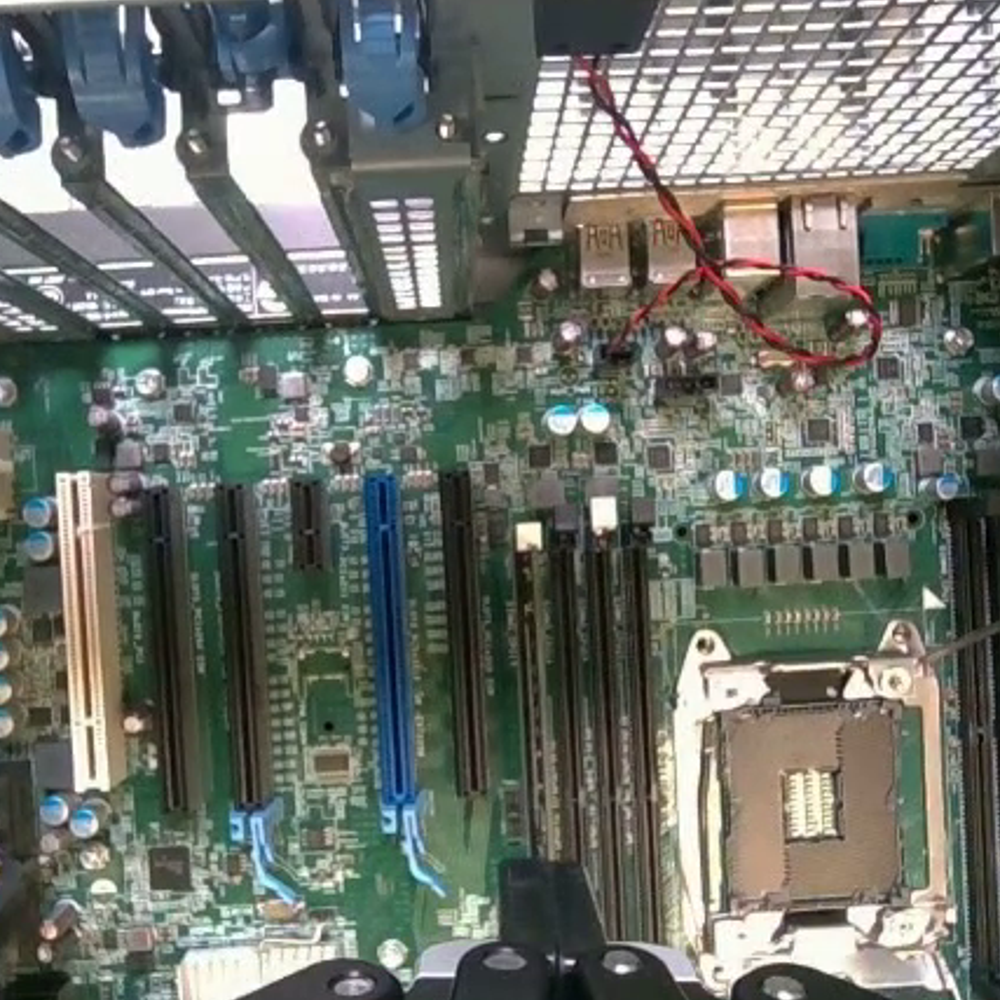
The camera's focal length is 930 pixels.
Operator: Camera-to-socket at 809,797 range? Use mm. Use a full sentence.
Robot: From the lens, the socket at 809,797 is about 260 mm away.
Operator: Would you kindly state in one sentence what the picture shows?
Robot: The picture shows the interior of a desktop computer, viewed from a camera above a black gripper.
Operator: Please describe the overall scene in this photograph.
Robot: The photograph shows a green circuit board installed inside a metal computer case, with expansion slots, memory slots and a processor socket visible. A twisted red and black cable hangs near a perforated metal panel at the top. Part of a black gripper is visible along the bottom edge.
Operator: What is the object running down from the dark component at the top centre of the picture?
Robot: A twisted red and black cable
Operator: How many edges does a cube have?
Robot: A cube has twelve edges.
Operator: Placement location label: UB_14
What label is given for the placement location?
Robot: UB_14
